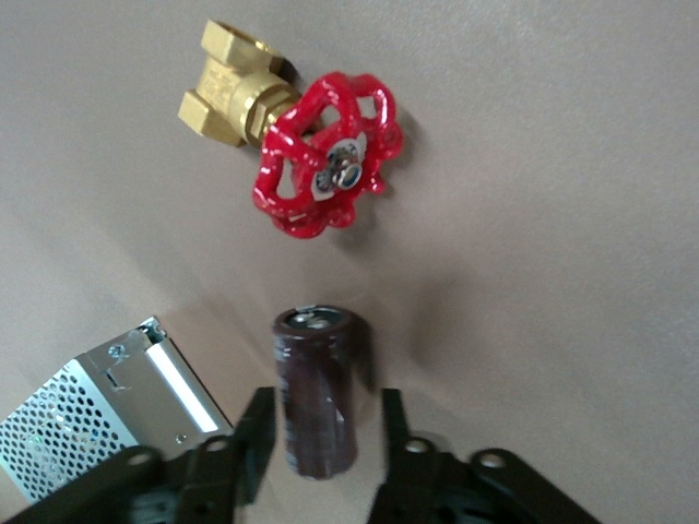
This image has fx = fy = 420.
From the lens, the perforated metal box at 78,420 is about 189 mm away.
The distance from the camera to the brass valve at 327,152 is 110 mm.
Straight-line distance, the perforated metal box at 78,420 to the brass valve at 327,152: 173 mm.
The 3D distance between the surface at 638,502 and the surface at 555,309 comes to 77 mm.
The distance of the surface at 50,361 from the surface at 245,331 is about 147 mm.
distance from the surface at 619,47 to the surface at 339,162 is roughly 83 mm
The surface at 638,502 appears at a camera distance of 149 mm.
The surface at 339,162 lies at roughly 118 mm from the camera.
